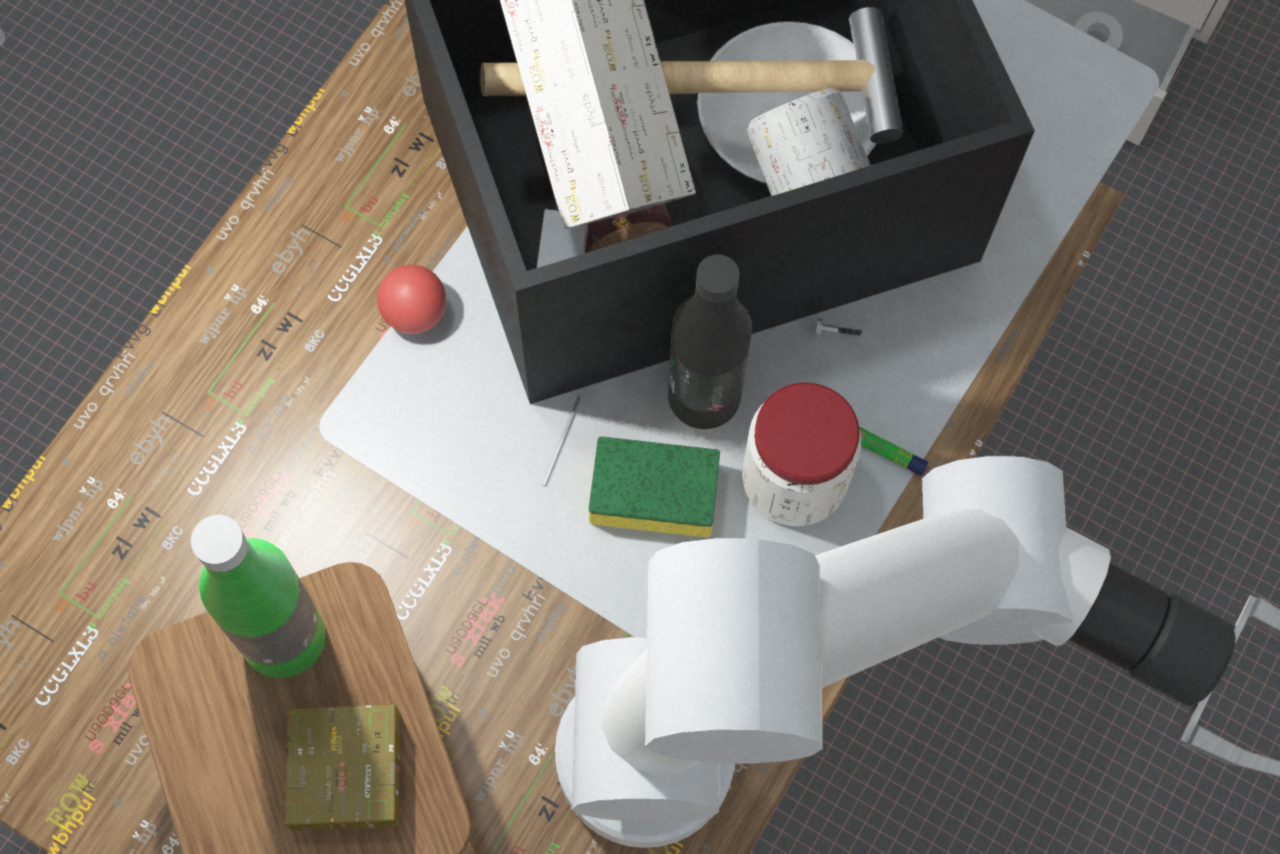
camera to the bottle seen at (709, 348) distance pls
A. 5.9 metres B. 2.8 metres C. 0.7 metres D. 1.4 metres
D
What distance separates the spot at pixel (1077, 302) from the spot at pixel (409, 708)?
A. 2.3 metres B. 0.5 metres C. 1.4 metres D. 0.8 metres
C
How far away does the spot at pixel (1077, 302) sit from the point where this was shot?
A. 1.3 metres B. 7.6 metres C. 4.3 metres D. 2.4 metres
D
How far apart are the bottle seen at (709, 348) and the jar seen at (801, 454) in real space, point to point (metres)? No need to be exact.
0.1 metres
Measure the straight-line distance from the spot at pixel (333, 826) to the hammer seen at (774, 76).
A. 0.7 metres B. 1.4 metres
A
